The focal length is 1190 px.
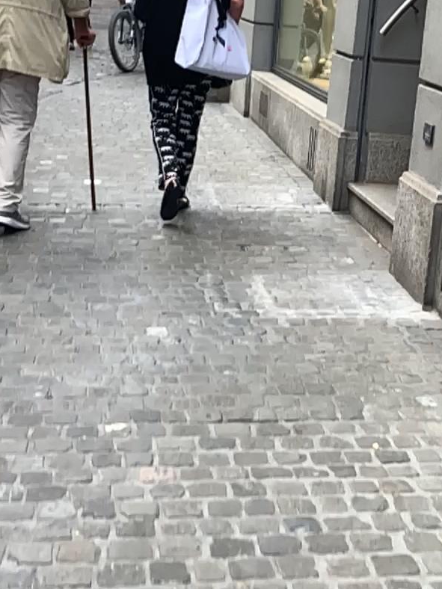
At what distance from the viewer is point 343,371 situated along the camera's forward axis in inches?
157

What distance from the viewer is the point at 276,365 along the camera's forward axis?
4015mm

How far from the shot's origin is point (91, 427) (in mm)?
3439

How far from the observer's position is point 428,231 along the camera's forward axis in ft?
15.6
